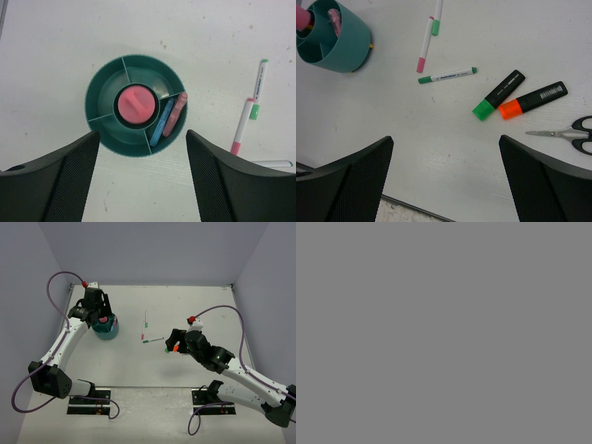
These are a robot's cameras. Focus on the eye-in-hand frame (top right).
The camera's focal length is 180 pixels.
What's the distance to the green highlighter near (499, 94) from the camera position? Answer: Its depth is about 309 mm.
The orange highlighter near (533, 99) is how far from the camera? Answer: About 290 mm from the camera.
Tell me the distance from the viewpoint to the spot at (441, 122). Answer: Roughly 359 mm from the viewpoint.
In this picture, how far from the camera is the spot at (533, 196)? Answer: I'd say 91 mm.
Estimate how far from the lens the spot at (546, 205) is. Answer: It's about 80 mm away.
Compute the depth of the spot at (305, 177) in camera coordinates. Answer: Close to 70 mm.
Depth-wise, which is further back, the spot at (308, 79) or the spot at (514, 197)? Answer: Looks like the spot at (308, 79).
